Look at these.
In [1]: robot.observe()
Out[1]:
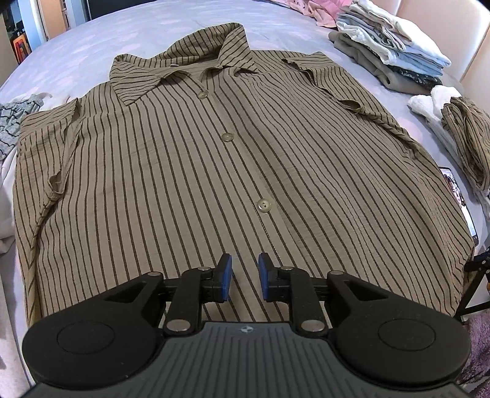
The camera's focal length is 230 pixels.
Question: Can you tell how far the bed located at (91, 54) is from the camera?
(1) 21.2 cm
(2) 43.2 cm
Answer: (2) 43.2 cm

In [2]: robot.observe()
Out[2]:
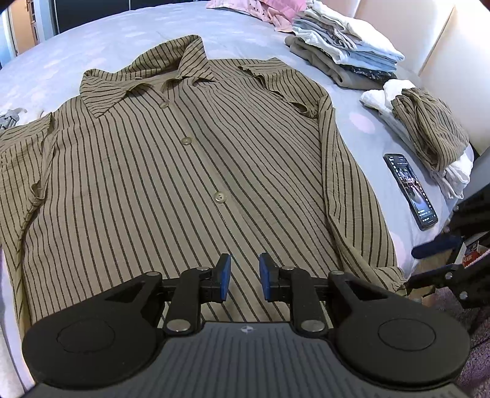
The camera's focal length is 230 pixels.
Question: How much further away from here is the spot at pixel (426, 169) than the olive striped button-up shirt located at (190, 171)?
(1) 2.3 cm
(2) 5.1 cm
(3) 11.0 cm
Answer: (3) 11.0 cm

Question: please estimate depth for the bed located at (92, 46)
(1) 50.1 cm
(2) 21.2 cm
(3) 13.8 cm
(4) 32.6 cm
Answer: (1) 50.1 cm

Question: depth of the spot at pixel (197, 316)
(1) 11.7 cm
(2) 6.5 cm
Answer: (2) 6.5 cm

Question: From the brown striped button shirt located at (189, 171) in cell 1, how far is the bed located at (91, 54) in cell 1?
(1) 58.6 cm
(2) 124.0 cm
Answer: (1) 58.6 cm

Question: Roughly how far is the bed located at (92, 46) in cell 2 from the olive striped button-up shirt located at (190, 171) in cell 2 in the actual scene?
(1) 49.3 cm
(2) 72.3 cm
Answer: (2) 72.3 cm

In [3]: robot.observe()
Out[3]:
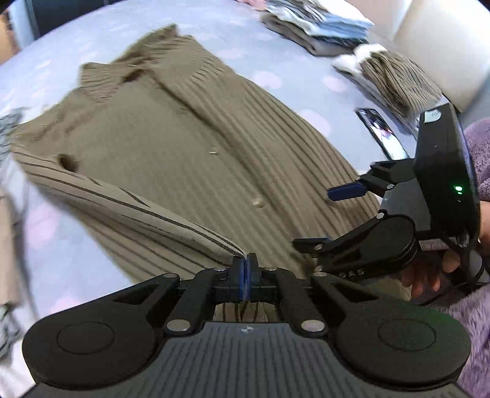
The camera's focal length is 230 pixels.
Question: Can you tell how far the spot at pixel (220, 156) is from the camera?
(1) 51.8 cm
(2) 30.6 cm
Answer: (2) 30.6 cm

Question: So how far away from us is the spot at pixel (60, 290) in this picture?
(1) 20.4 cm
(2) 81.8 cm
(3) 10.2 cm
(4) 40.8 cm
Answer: (1) 20.4 cm

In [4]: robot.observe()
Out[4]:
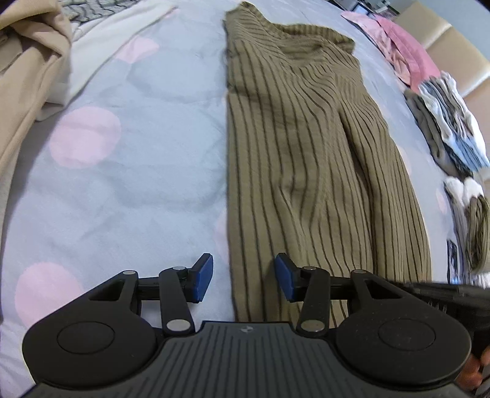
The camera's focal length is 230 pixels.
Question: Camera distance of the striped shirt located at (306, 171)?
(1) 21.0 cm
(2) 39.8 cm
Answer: (1) 21.0 cm

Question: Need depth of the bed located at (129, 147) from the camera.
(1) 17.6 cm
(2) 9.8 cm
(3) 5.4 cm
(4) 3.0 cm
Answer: (1) 17.6 cm

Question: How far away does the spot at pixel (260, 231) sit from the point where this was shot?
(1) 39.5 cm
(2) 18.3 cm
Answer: (2) 18.3 cm

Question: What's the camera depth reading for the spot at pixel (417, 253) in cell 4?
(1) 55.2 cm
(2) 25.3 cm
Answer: (2) 25.3 cm

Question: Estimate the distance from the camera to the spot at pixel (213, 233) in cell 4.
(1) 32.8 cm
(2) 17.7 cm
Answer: (2) 17.7 cm

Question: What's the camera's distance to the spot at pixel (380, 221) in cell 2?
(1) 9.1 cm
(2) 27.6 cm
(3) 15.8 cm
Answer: (2) 27.6 cm

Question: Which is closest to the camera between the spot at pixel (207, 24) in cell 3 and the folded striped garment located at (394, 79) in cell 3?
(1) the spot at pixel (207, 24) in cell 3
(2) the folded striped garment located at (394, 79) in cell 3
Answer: (2) the folded striped garment located at (394, 79) in cell 3

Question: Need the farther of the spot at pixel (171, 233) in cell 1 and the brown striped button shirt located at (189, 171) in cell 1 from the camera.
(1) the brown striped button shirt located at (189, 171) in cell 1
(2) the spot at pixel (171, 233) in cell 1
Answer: (1) the brown striped button shirt located at (189, 171) in cell 1

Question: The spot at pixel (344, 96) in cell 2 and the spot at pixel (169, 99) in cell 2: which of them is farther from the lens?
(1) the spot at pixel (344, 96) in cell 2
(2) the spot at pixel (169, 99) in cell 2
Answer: (1) the spot at pixel (344, 96) in cell 2

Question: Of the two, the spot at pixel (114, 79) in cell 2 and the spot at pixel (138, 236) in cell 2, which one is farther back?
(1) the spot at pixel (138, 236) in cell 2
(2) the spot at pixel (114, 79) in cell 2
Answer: (2) the spot at pixel (114, 79) in cell 2

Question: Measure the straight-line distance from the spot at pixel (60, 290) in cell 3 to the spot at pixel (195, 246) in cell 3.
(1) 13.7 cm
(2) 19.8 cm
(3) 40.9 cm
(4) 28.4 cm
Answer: (2) 19.8 cm

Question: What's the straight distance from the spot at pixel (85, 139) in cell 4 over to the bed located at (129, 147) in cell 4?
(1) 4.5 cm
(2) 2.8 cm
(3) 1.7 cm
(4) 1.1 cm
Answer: (1) 4.5 cm

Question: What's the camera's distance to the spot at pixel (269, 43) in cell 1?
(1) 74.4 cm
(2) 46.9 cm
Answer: (2) 46.9 cm

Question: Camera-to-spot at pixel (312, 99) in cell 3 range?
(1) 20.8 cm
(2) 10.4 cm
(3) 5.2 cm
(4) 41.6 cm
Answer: (4) 41.6 cm

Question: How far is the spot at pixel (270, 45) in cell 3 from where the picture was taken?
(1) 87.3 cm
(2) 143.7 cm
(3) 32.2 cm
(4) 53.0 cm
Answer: (4) 53.0 cm

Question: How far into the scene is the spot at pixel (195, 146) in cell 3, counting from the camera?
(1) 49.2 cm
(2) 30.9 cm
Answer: (2) 30.9 cm

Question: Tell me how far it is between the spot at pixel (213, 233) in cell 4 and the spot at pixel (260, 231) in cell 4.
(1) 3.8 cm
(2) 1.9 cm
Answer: (1) 3.8 cm

